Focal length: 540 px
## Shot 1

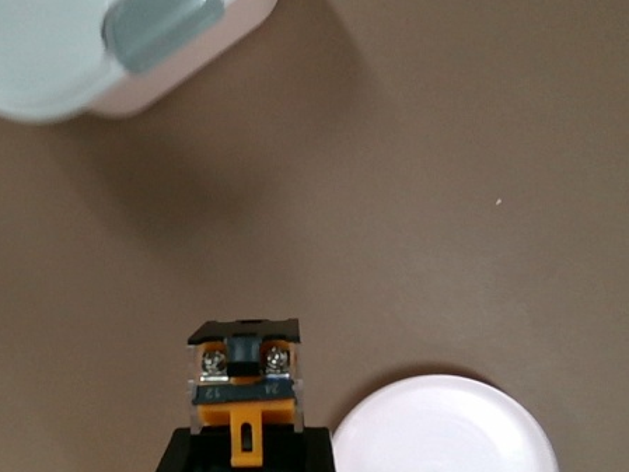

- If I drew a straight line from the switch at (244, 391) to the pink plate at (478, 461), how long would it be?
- 0.375 m.
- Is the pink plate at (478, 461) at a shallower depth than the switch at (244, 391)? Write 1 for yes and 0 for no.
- 0
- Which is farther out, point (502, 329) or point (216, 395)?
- Point (502, 329).
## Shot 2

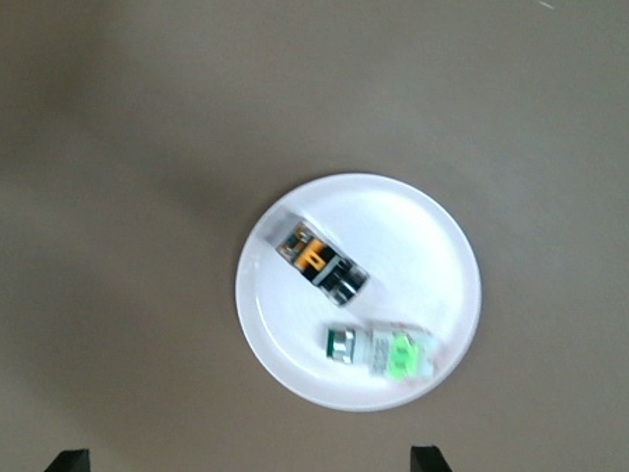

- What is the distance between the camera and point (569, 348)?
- 0.423 m.
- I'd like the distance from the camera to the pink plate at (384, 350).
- 0.408 m.
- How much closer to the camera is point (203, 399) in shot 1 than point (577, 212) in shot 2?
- 0.284 m.
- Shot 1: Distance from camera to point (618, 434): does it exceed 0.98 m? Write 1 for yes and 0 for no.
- 0
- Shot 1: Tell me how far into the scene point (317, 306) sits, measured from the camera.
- 0.445 m.
